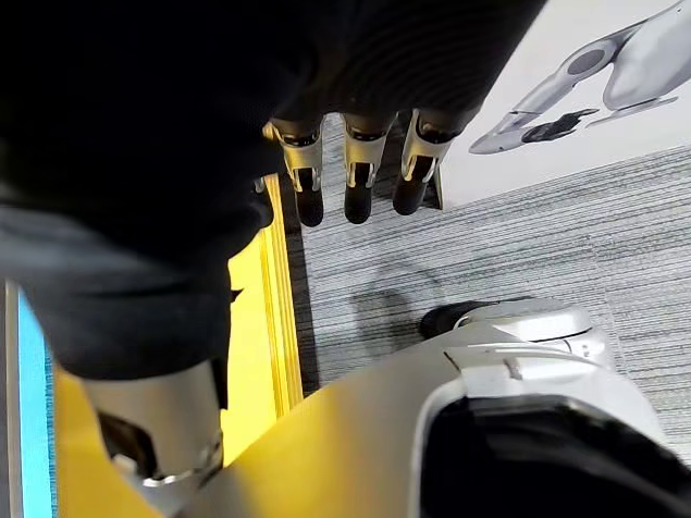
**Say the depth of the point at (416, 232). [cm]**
Around 58.6 centimeters

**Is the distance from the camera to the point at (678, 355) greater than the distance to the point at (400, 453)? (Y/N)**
Y

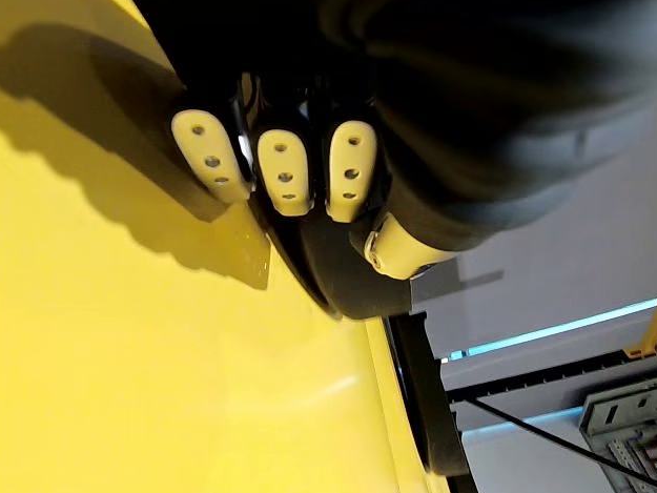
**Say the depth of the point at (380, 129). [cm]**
Around 7.8 centimeters

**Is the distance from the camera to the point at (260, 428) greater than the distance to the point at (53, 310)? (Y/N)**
Y

